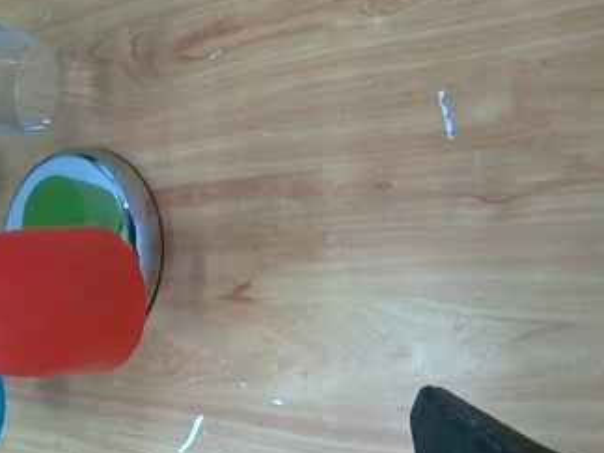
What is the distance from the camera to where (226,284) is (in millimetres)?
452

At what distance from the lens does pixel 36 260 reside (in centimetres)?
34.2

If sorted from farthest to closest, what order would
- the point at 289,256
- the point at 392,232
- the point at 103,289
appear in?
1. the point at 289,256
2. the point at 392,232
3. the point at 103,289

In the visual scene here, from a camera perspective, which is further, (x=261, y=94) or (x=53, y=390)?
(x=53, y=390)

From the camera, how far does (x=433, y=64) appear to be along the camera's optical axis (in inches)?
15.50

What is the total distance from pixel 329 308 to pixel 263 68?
0.149 metres

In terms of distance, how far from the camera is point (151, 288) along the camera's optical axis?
473 millimetres

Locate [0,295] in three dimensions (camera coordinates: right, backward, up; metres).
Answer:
(-0.139, -0.322, -0.031)

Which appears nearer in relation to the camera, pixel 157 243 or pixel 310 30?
pixel 310 30

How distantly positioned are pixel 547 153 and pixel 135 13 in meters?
0.289

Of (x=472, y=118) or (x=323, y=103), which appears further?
(x=323, y=103)

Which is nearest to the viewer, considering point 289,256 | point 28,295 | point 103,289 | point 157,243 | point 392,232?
point 28,295

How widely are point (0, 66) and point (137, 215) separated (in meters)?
0.121

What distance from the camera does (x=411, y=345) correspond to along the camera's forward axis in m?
0.390

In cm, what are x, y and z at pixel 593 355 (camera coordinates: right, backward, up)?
(13.5, -34.6, -6.0)

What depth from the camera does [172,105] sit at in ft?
1.578

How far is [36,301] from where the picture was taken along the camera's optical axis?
1.090ft

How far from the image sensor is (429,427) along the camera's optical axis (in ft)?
0.454

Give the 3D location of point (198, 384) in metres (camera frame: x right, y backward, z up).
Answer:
(-0.067, -0.459, -0.102)

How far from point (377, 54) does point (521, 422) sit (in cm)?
20.6

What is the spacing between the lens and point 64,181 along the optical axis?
0.500 m

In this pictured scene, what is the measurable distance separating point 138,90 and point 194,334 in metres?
0.170

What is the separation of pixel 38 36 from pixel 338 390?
0.353 meters
